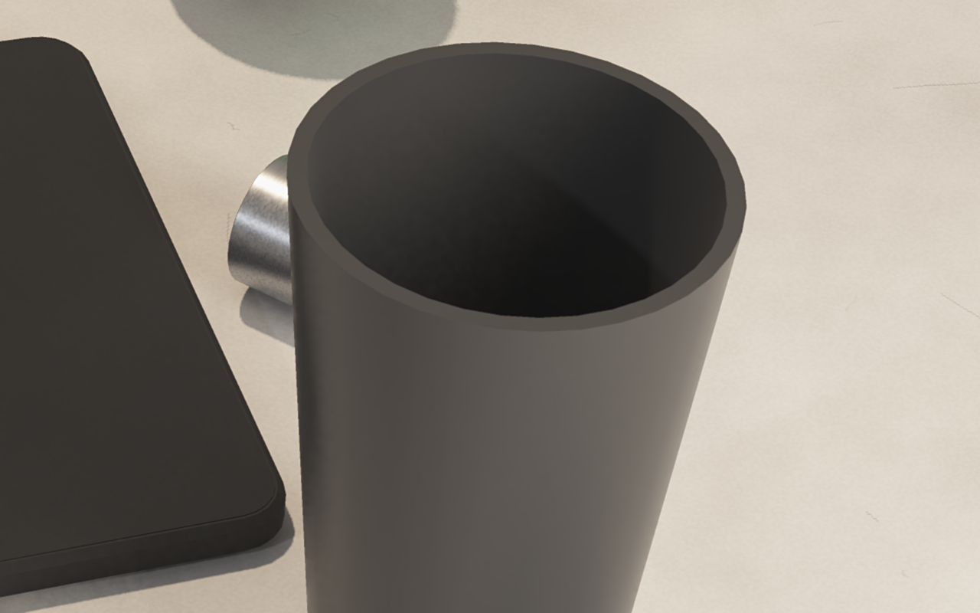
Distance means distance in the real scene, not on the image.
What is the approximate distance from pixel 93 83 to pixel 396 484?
204 millimetres

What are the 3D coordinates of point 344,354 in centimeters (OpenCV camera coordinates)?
(-2.1, 0.7, 55.8)

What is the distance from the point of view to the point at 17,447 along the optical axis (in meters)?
0.667

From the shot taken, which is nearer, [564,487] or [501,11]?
[564,487]

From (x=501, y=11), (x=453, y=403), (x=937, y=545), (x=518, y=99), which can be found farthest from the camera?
(x=501, y=11)

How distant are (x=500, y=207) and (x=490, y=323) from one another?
0.068 meters

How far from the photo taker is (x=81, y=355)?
27.03 inches

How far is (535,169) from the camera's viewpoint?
601 millimetres

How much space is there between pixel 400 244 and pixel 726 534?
0.106 metres

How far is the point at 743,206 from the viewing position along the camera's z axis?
565 mm

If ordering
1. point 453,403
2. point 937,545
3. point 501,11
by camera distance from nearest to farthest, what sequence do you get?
point 453,403, point 937,545, point 501,11

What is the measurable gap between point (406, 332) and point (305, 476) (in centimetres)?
5.6

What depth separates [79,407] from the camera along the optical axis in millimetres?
676

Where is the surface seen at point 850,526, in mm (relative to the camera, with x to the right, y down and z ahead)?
(65, 40, 682)

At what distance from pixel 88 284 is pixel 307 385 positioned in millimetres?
135

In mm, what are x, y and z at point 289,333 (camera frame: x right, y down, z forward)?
(-38, 5, 709)

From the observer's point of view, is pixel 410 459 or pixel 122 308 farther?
pixel 122 308

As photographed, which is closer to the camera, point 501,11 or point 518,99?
point 518,99

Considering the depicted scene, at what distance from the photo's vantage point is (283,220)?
2.290 feet

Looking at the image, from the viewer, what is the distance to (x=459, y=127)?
596 mm

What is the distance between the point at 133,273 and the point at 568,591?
15.2 centimetres

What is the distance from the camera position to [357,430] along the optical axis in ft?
1.858

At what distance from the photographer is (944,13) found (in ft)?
2.645
